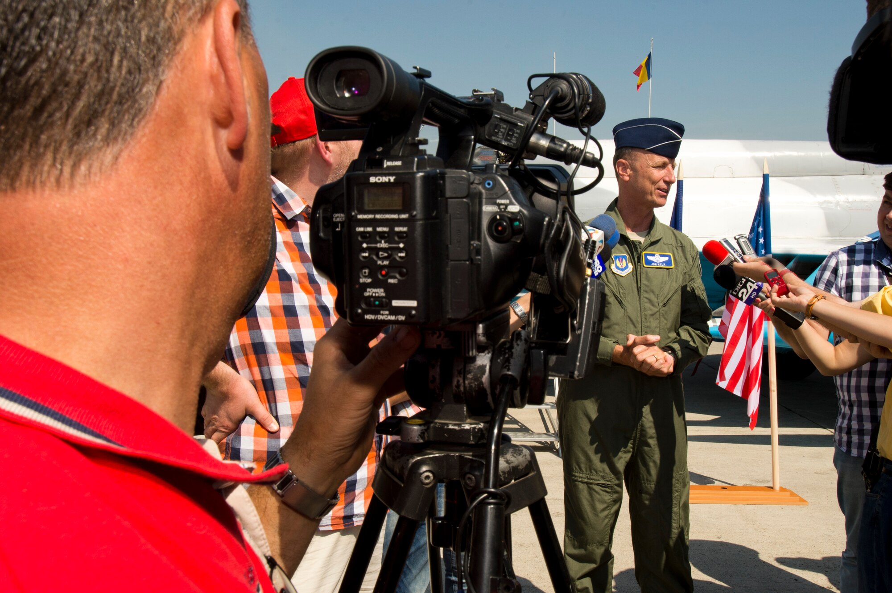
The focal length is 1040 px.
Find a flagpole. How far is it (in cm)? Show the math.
Pixel: (772, 372)
Opposite edges: (764, 158), (775, 487)
Size in the image = sqrt((775 - 764)**2 + (487 - 158)**2) = 329 px
True size ~ 125.2 cm
Distance from the camera = focal length * true size / size in the image = 1040 * 125.2 / 329 = 395.8 cm
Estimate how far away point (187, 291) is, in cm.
137.3
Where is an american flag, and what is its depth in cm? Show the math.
Pixel: (747, 325)
Opposite edges: (750, 427), (766, 162)
Size in the image = sqrt((766 - 750)**2 + (427 - 162)**2) = 265 px
True size ~ 100.3 cm
Distance from the camera = focal length * true size / size in the image = 1040 * 100.3 / 265 = 393.6 cm
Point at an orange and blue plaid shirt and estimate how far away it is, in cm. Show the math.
Pixel: (290, 351)
Opposite edges: (274, 177), (319, 528)
Size in the image = sqrt((319 - 274)**2 + (528 - 177)**2) = 354 px
True size ~ 75.1 cm
Distance from the camera = focal length * true size / size in the image = 1040 * 75.1 / 354 = 220.6 cm
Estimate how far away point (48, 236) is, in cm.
129.8
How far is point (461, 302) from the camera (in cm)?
170.1
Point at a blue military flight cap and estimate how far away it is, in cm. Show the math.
Pixel: (650, 135)
Opposite edges: (613, 132), (680, 138)
Size in the image = sqrt((680 - 613)**2 + (138 - 132)**2) = 67 px
True size ~ 21.7 cm
Distance from the camera = focal length * true size / size in the image = 1040 * 21.7 / 67 = 336.8 cm
